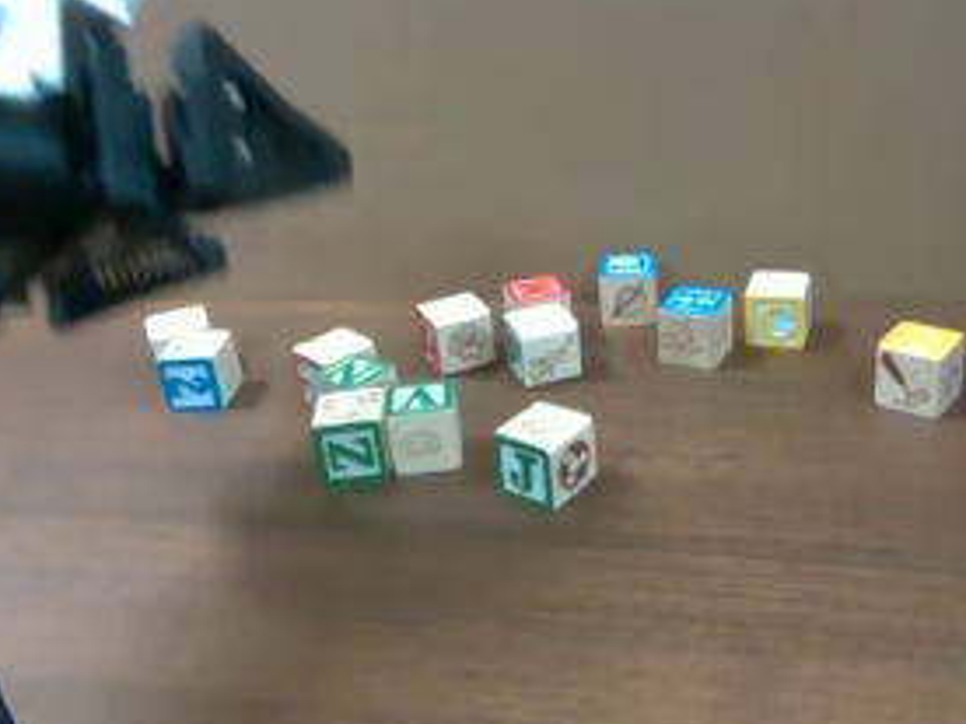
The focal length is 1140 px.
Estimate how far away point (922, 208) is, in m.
0.595
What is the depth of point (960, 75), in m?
0.561
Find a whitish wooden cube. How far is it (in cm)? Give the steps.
Location: (544, 445)
Endpoints: (546, 403), (546, 505)
Span in pixels = 505 - 403 = 102 px
Actual span: about 4.1 cm
Distance = focal length * actual span / span in pixels = 1140 * 4.1 / 102 = 45.8 cm
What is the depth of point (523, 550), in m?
0.438
